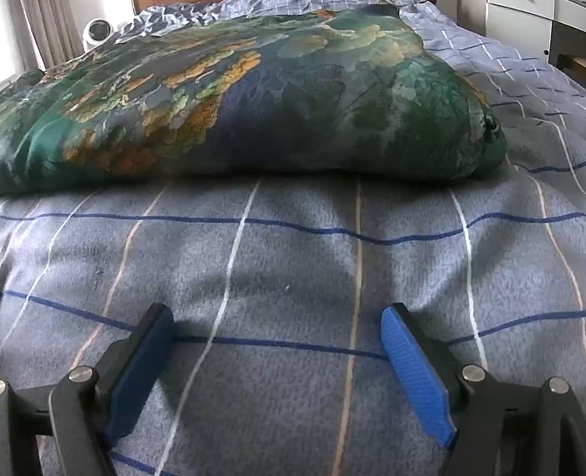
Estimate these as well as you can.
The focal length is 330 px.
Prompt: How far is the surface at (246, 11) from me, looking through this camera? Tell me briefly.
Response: 1156 millimeters.

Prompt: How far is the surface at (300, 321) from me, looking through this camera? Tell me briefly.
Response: 105 millimeters.

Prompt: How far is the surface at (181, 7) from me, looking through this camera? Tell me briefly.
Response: 1301 millimeters.

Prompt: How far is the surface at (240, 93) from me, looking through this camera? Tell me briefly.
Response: 138 millimeters.

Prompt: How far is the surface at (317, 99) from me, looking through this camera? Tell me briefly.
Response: 133 millimeters.

